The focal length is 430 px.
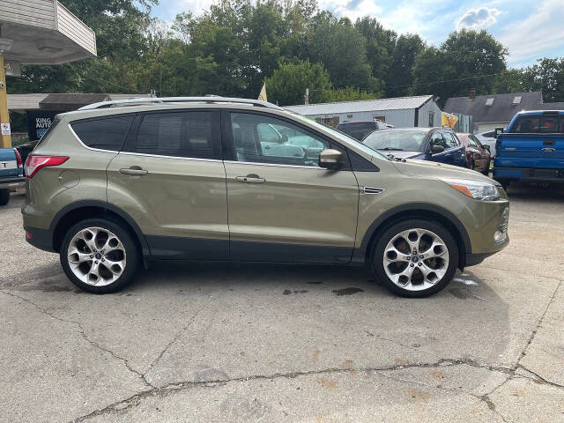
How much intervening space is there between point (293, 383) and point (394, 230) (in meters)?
1.84

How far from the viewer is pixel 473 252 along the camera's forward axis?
3.99 m

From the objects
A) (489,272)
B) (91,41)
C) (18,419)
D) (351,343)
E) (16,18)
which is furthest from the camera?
(91,41)

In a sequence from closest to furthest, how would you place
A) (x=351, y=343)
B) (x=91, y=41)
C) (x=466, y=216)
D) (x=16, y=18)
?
(x=351, y=343), (x=466, y=216), (x=16, y=18), (x=91, y=41)

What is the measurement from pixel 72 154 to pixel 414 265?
11.2 feet

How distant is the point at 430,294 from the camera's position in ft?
13.4

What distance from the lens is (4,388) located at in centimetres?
267

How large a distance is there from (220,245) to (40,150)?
198cm

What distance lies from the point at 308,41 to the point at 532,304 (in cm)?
6308

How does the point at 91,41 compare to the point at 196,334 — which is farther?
the point at 91,41

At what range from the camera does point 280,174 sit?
157 inches

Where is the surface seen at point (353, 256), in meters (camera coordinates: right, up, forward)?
(0.67, -0.42, 4.05)

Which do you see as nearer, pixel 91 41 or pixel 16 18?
pixel 16 18

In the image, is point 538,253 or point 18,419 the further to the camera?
point 538,253

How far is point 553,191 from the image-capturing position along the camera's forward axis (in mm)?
11469

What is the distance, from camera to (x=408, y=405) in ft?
8.14

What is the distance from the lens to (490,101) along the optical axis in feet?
177

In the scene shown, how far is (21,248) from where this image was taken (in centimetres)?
606

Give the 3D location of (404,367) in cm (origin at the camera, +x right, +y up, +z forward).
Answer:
(81, -103, 289)

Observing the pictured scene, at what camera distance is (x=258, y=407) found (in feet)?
8.11

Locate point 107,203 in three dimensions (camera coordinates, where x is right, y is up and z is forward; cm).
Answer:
(-165, 8, 409)

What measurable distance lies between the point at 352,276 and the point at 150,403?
273cm

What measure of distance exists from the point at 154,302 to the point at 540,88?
248ft
